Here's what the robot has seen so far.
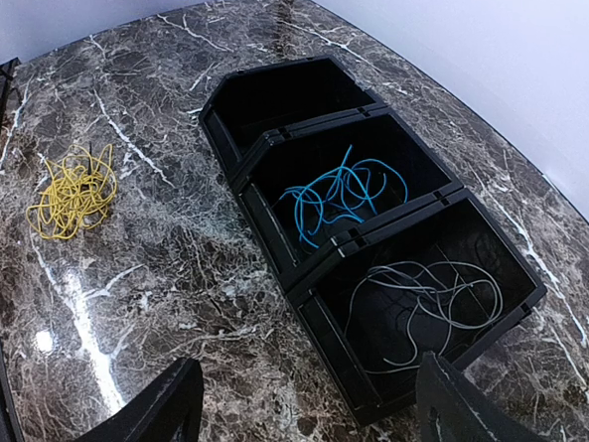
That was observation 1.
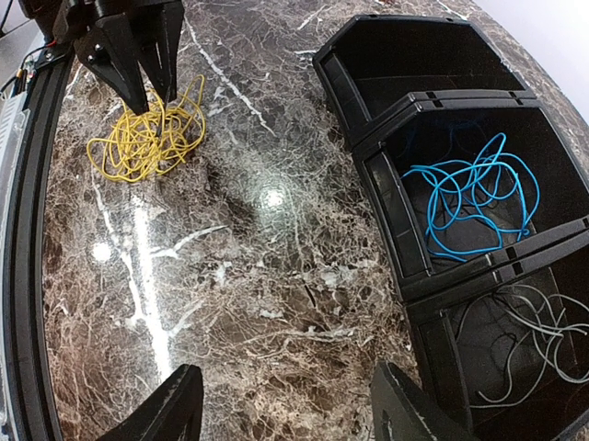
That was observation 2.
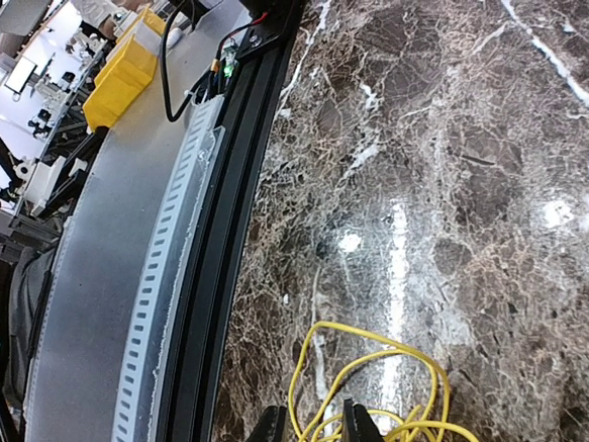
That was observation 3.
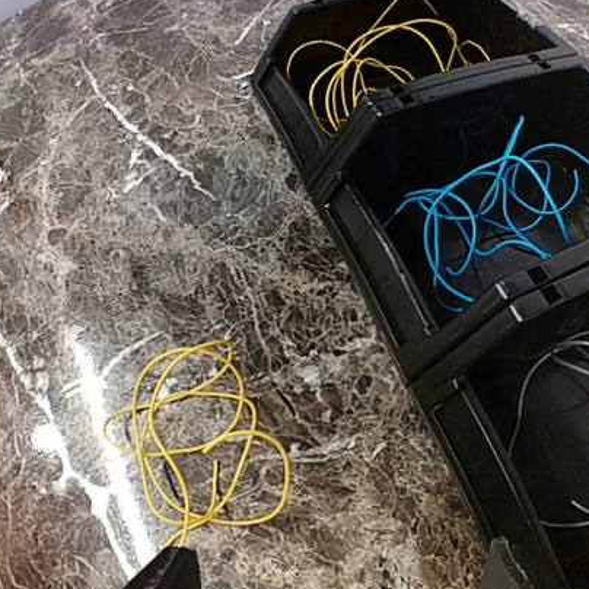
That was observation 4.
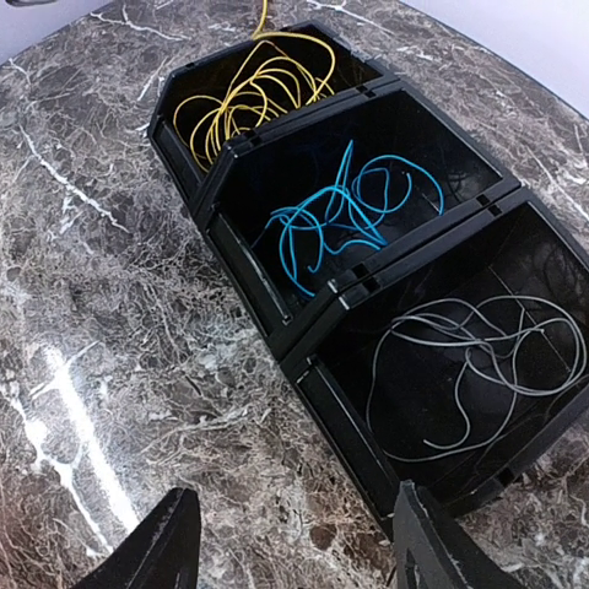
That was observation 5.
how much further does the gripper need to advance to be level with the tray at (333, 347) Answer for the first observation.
Estimated 10.2 cm.

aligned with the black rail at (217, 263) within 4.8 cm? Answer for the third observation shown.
no

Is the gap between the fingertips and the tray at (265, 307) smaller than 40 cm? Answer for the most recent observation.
yes

